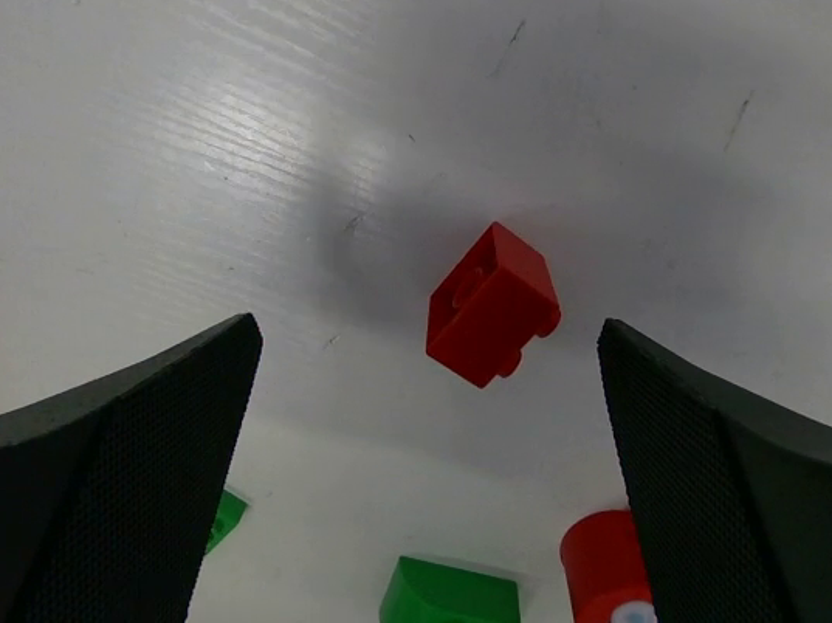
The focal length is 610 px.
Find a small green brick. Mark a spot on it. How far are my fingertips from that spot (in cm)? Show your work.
Where the fingertips would meet: pixel (425, 327), depth ≈ 14.9 cm
Small green brick: pixel (426, 592), depth ≈ 21.8 cm
Forward = object depth − fingertip depth = 21.8 − 14.9 = 6.9 cm
Right of the fingertips ≈ -0.3 cm
Down from the fingertips ≈ 10.5 cm
Distance = √(forward² + right² + down²) = √(6.9² + (-0.3)² + 10.5²) = 12.6 cm
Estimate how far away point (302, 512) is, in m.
0.22
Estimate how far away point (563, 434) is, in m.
0.20
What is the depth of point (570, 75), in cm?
15.6
